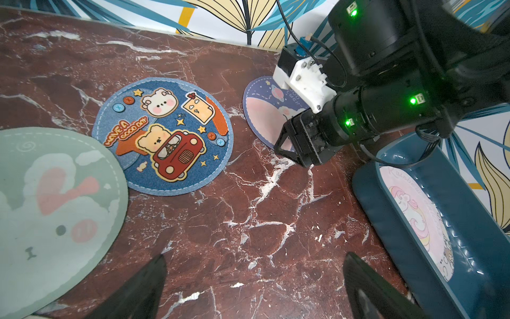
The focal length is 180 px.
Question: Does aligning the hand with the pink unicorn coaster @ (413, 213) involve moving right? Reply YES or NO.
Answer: YES

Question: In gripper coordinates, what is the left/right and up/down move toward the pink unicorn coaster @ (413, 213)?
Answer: Move the gripper 12.5 in right and 6.4 in down.

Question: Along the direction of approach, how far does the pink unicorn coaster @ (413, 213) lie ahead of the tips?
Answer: About 8.2 in, forward only.

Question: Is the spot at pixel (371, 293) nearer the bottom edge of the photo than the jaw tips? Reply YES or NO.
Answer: YES.

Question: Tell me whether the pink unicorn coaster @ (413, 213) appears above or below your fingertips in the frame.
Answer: The pink unicorn coaster @ (413, 213) appears above the fingertips in the frame.

